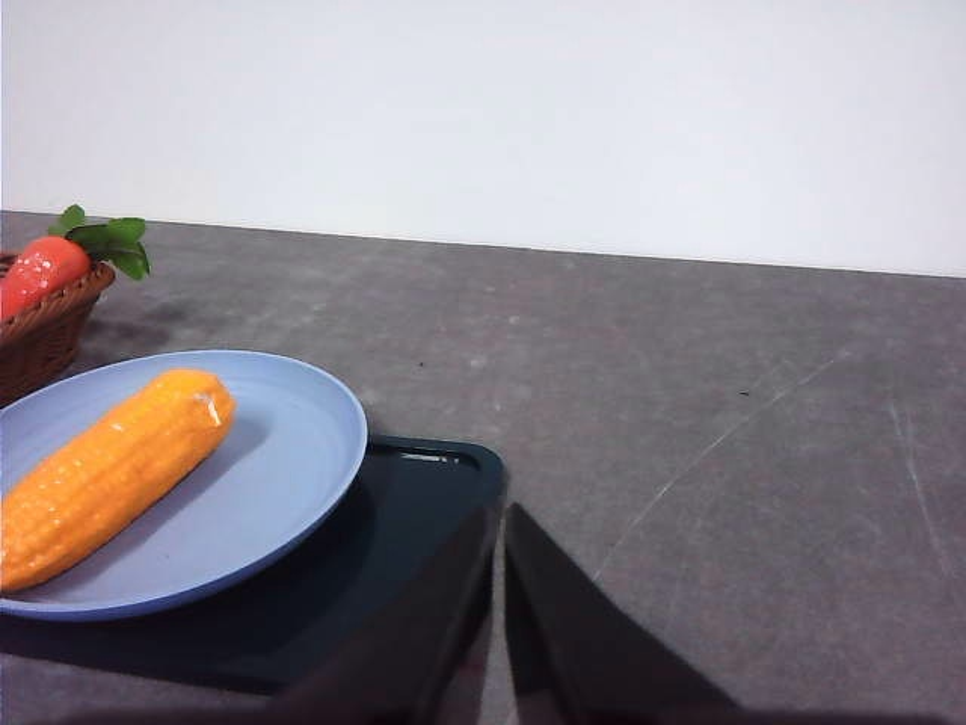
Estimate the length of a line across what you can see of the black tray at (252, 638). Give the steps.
Actual span ≈ 19.0 cm
Opposite edges: (107, 670), (503, 477)
Apparent span = √((503 - 107)² + (670 - 477)²) = 441 px
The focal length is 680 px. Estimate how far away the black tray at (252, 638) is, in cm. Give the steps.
Distance = focal length · actual span / apparent span = 680 · 19.0 / 441 = 29.3 cm
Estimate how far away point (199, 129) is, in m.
0.742
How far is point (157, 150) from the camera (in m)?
0.761
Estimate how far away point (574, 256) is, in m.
0.734
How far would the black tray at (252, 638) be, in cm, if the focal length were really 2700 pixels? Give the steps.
Distance = focal length · actual span / apparent span = 2700 · 19.0 / 441 = 116.3 cm
